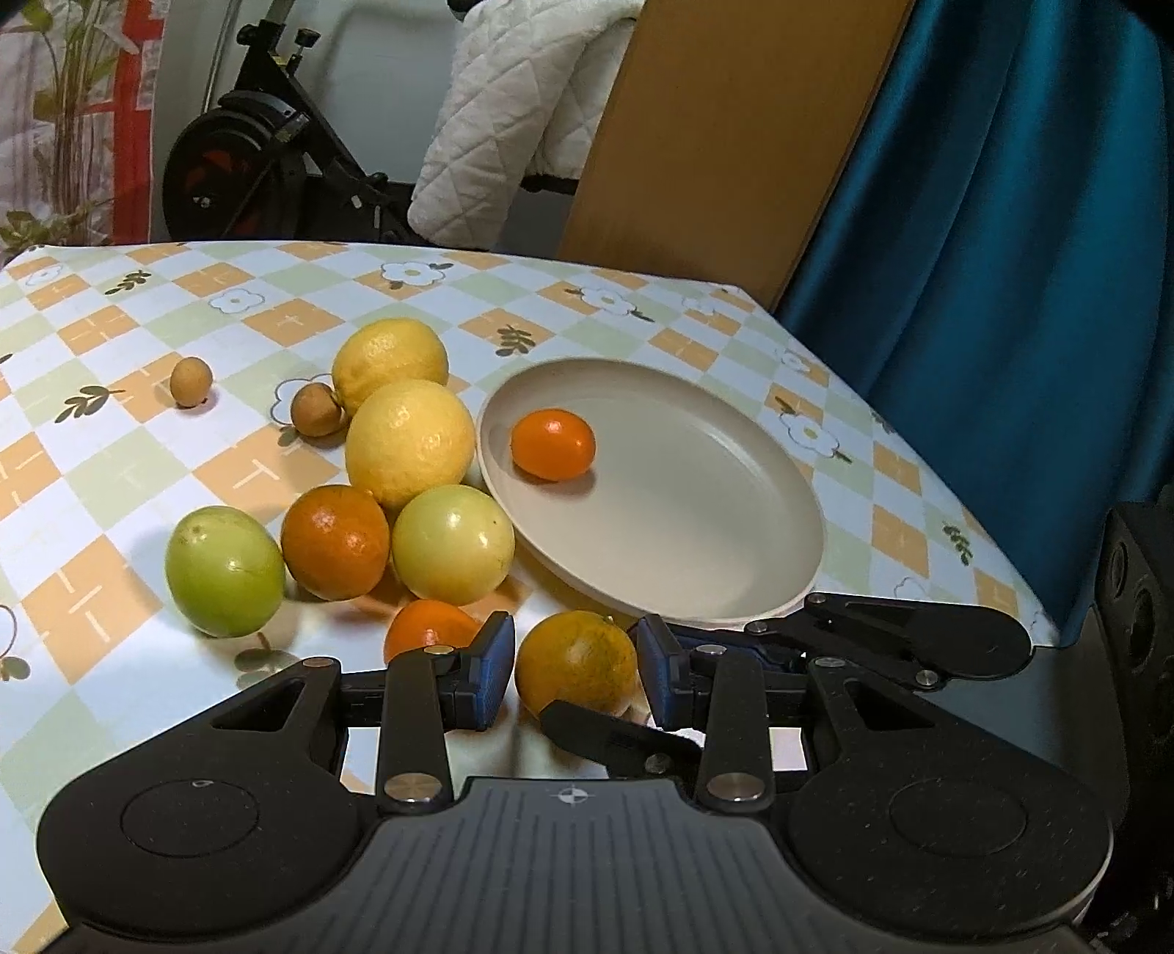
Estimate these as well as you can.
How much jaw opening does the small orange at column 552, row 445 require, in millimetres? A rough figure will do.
41
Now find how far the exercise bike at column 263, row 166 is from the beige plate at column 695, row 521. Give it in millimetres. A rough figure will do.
1187
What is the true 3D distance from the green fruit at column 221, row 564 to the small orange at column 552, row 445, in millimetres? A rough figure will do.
160
